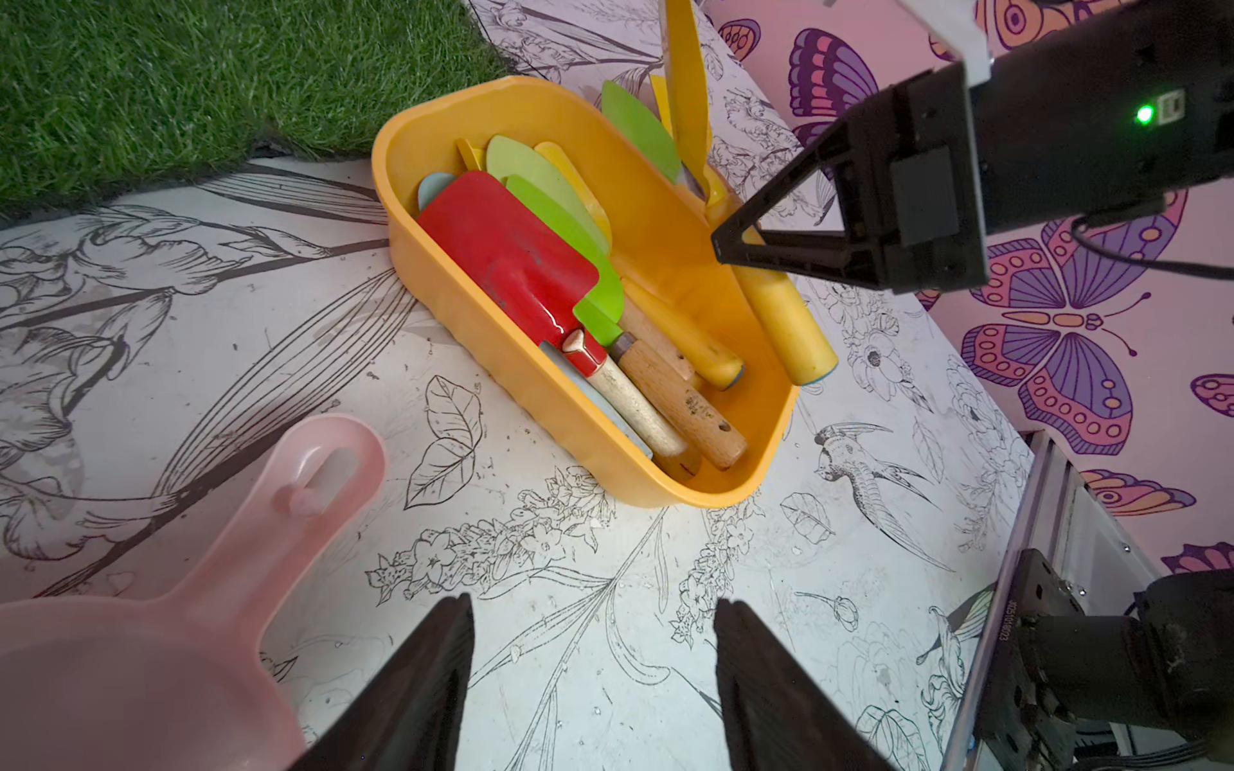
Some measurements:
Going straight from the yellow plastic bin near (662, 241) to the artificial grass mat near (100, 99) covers 0.282m.
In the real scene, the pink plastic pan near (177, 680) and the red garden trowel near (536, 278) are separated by 0.187m, point to point.
